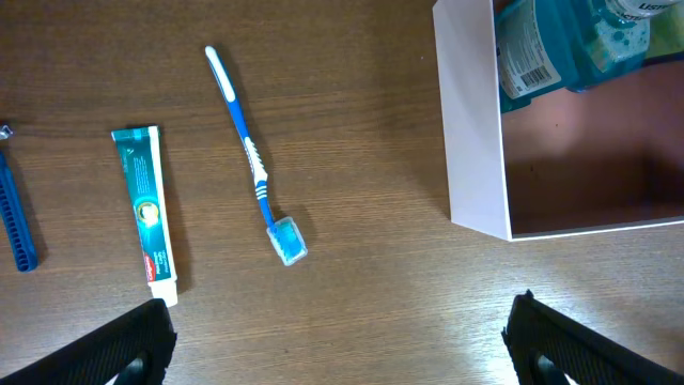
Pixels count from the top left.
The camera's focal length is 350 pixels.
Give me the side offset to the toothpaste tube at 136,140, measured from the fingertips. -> Left 16.4 centimetres
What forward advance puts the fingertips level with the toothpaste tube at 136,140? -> About 19.5 centimetres
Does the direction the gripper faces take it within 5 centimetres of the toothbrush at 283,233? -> No
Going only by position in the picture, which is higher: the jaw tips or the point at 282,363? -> The jaw tips
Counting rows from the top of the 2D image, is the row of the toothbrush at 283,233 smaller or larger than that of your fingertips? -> Smaller
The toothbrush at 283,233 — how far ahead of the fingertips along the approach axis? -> About 17.5 centimetres
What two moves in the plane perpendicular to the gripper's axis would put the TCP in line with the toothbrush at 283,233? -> Left 4.8 centimetres, down 8.6 centimetres
